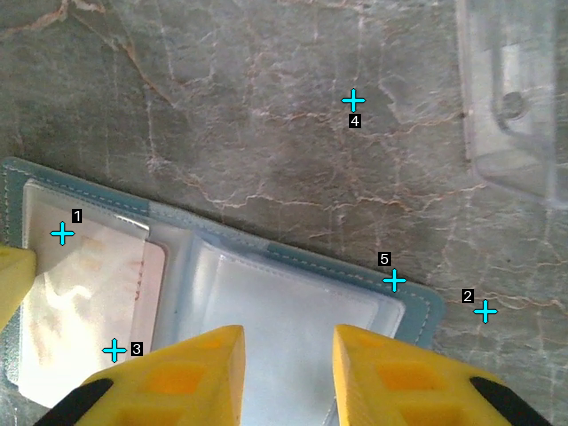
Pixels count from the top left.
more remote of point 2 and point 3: Point 3
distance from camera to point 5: 112 mm
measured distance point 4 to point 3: 128 mm
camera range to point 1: 129 mm
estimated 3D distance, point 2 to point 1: 151 mm
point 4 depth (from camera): 98 mm
